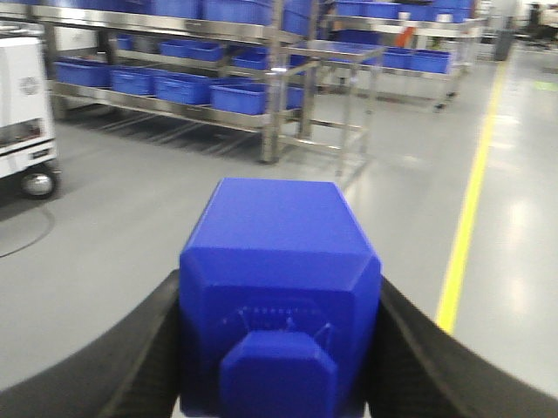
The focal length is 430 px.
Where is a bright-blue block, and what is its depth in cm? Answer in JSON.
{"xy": [277, 257], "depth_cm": 11.3}
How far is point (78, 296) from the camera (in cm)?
165.5
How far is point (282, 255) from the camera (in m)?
0.114
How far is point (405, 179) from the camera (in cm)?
285.9
